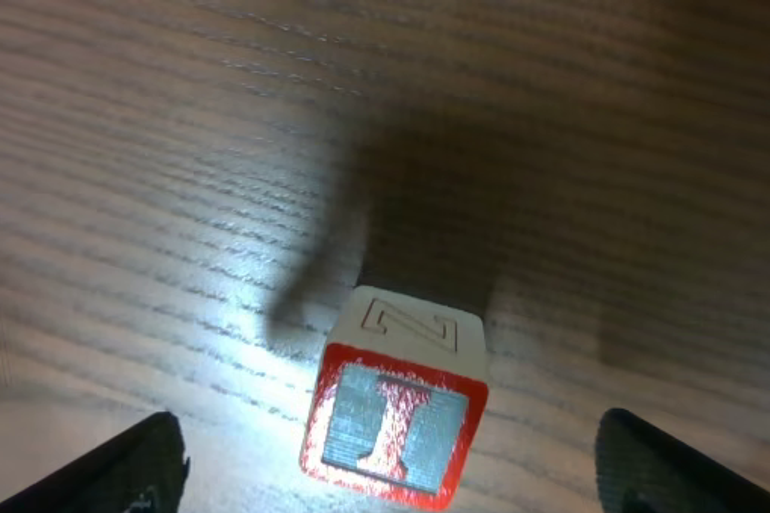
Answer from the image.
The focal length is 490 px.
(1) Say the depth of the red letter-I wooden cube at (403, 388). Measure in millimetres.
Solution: It's roughly 85 mm from the lens.
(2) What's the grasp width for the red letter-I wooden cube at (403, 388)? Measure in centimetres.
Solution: Roughly 2.9 cm.
